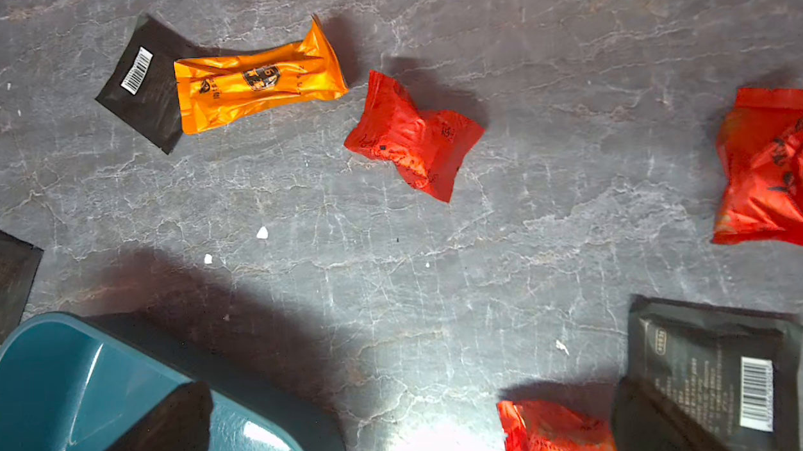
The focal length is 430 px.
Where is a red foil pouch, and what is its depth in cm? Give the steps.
Location: (778, 126)
Edges: (778, 239), (786, 89)
Size in pixels = √((786 - 778)² + (239 - 89)²) = 150 px
Actual size ≈ 8.5 cm
Depth = focal length · actual size / size in pixels = 430 · 8.5 / 150 = 24.4 cm
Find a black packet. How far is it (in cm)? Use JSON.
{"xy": [718, 358], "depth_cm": 25.1}
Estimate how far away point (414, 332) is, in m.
0.294
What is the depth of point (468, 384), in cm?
28.2
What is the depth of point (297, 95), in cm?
31.2
